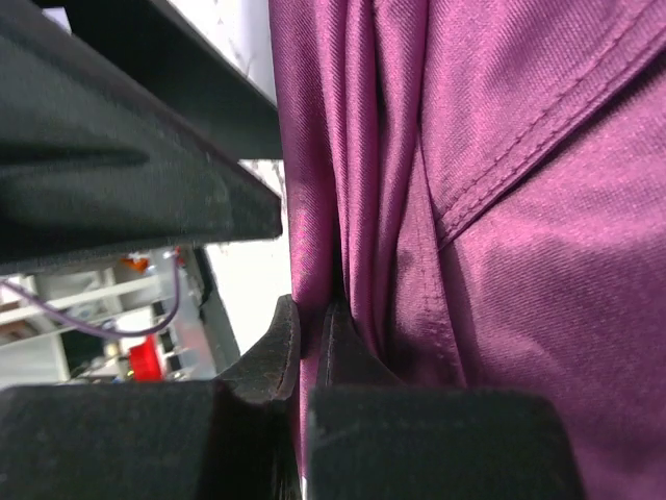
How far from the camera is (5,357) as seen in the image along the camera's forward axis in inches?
79.74

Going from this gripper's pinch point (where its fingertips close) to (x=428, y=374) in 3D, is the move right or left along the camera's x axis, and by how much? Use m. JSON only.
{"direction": "right", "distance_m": 0.032}

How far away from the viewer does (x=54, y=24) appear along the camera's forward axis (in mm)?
81

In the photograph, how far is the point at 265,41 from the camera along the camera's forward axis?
162 millimetres

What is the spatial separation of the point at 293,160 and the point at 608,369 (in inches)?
3.49

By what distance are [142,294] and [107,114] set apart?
7.554 feet

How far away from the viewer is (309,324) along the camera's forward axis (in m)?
0.113

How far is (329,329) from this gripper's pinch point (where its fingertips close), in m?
0.040

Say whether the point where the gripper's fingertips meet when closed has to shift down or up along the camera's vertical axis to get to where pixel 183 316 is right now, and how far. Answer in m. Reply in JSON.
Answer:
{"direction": "down", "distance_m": 0.074}

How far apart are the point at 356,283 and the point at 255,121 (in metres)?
0.074

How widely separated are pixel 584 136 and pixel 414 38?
43 mm

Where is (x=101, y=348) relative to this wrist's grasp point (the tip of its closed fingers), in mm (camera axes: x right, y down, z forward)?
(-1275, 506, 2062)

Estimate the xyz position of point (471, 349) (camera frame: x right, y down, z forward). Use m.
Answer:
(0.034, 0.025, 0.103)

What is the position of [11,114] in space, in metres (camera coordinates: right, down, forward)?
(-0.067, -0.029, 0.084)

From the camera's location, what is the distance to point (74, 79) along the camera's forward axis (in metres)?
0.081

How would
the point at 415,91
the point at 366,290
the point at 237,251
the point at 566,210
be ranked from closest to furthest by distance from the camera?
the point at 566,210 < the point at 415,91 < the point at 366,290 < the point at 237,251

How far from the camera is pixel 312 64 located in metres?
0.106

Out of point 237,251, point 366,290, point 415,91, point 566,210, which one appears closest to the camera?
point 566,210

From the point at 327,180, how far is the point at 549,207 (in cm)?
6.0

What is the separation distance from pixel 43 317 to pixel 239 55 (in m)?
2.183

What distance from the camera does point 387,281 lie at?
120 millimetres

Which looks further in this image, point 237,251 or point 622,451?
point 237,251

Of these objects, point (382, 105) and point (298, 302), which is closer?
point (382, 105)

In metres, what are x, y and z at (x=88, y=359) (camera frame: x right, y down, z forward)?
(-1.335, 0.581, 2.186)

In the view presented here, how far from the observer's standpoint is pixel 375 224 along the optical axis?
0.112 m

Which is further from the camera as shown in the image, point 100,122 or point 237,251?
point 237,251

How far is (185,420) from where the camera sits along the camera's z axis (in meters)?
0.032
